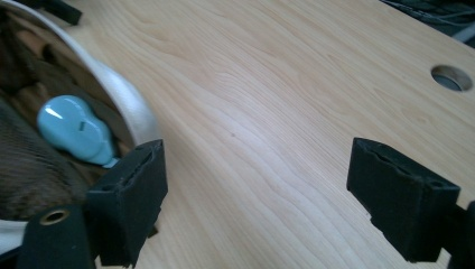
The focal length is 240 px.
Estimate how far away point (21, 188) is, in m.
0.147
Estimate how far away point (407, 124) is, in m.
0.269
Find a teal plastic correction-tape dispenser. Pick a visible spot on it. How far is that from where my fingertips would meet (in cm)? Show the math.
Where the fingertips would meet: pixel (256, 148), depth ≈ 11.2 cm
Teal plastic correction-tape dispenser: pixel (76, 132), depth ≈ 21.6 cm
Forward = object depth - fingertip depth = 21.6 - 11.2 = 10.4 cm
Right of the fingertips ≈ -15.2 cm
Down from the fingertips ≈ -0.8 cm
Straight-line distance = √(forward² + right² + down²) = √(10.4² + (-15.2)² + (-0.8)²) = 18.4 cm
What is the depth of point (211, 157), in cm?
23.9
